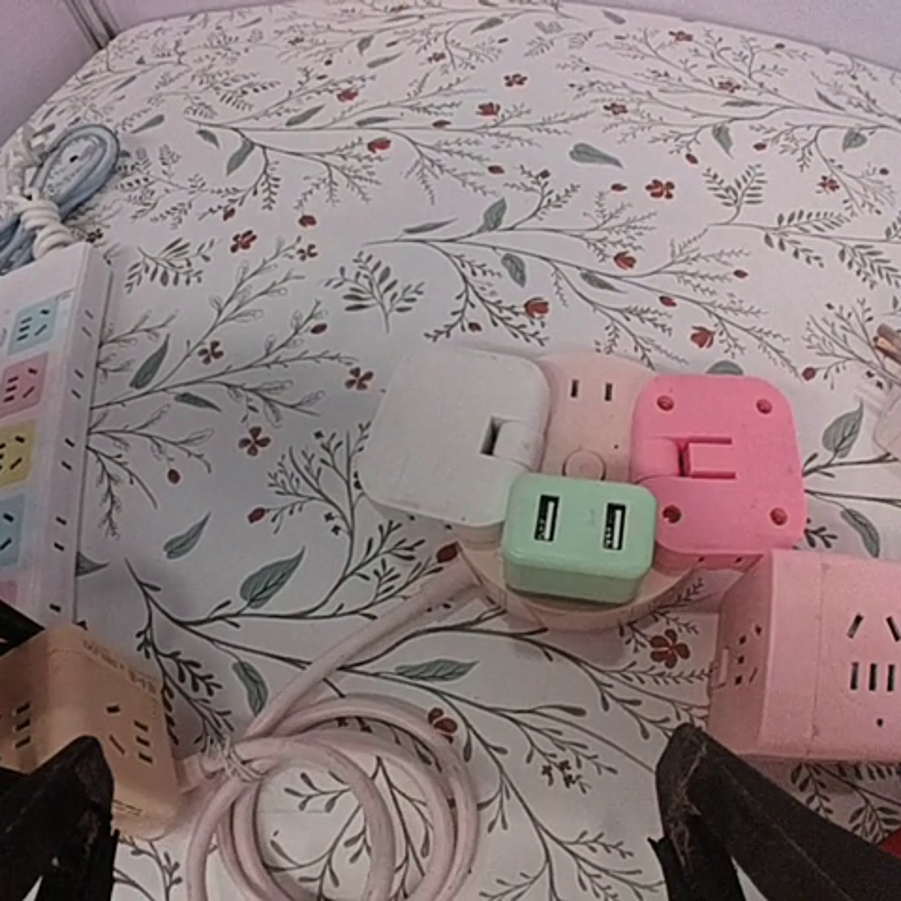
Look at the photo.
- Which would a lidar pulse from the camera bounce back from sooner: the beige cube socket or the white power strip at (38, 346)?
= the beige cube socket
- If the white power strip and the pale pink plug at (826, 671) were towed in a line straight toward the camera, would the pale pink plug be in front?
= yes
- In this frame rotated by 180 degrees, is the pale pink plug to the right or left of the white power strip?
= left
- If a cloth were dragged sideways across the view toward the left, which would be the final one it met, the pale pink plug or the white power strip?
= the white power strip
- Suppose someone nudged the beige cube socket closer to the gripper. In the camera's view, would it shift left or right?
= right
